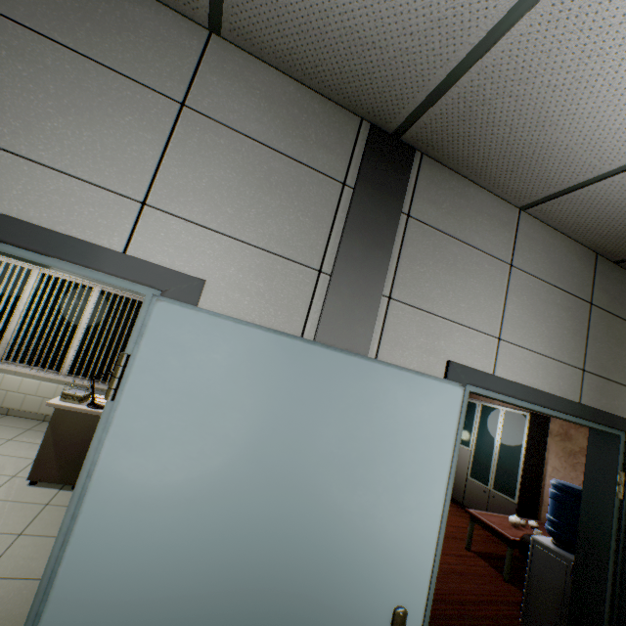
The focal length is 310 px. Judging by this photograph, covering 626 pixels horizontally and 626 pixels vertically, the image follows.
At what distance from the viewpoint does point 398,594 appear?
4.39ft

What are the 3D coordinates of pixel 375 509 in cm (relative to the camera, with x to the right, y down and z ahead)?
(27, 84, 135)

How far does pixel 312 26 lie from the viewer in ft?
4.23

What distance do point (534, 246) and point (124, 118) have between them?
2.43 m

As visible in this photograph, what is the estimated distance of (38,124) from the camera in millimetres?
1188

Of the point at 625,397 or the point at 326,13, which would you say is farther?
the point at 625,397

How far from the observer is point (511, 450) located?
5.84 m

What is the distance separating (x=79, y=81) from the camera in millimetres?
1246

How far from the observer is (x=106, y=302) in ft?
18.6

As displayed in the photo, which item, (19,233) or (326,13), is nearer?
(19,233)

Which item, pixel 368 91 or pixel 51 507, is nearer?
pixel 368 91

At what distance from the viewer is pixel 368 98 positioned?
5.07 feet

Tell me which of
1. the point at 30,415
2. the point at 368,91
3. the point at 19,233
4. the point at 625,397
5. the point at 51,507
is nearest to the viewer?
the point at 19,233

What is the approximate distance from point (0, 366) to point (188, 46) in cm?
592

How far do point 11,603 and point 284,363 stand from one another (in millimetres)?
2582

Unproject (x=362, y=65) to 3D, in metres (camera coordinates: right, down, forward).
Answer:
(0.22, -1.10, 1.39)

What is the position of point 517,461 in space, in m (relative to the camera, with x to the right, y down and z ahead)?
(3.71, 2.69, 5.67)

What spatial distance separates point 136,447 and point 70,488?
3409mm

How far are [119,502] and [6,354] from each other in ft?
18.6

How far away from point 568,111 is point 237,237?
1539mm

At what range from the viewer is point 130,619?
1078 millimetres

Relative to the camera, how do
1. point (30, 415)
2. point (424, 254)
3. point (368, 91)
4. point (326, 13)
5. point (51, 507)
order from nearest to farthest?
1. point (326, 13)
2. point (368, 91)
3. point (424, 254)
4. point (51, 507)
5. point (30, 415)

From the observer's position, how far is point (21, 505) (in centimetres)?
297
